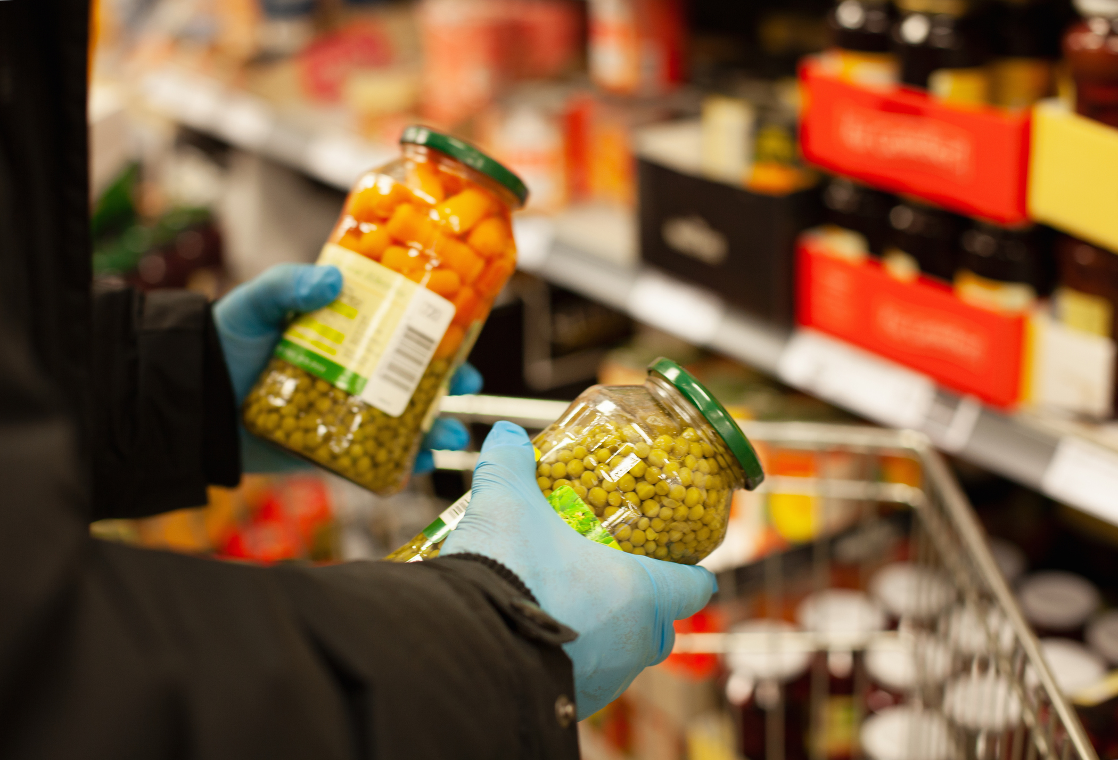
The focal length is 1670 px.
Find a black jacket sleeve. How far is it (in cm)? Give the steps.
Location: (159, 405)
Edges: (154, 293), (163, 509)
Apparent span = √((163 - 154)² + (509 - 293)²) = 216 px
Physical span ≈ 13.0 cm
Distance = focal length × physical span / apparent span = 1670 × 13.0 / 216 = 100.5 cm
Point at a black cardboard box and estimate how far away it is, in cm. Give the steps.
Location: (724, 237)
Edges: (640, 195), (794, 270)
Apparent span = √((794 - 640)² + (270 - 195)²) = 171 px
Physical span ≈ 12.9 cm
Distance = focal length × physical span / apparent span = 1670 × 12.9 / 171 = 126.0 cm
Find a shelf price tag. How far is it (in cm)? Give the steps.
Location: (856, 380)
Edges: (784, 351), (930, 408)
Apparent span = √((930 - 784)² + (408 - 351)²) = 157 px
Physical span ≈ 11.0 cm
Distance = focal length × physical span / apparent span = 1670 × 11.0 / 157 = 117.0 cm
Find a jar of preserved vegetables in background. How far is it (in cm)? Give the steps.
Location: (635, 470)
Edges: (390, 557), (746, 443)
Apparent span = √((746 - 390)² + (557 - 443)²) = 374 px
Physical span ≈ 18.0 cm
Distance = focal length × physical span / apparent span = 1670 × 18.0 / 374 = 80.4 cm
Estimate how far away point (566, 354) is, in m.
1.621
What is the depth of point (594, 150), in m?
1.564
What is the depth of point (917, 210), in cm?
112.3
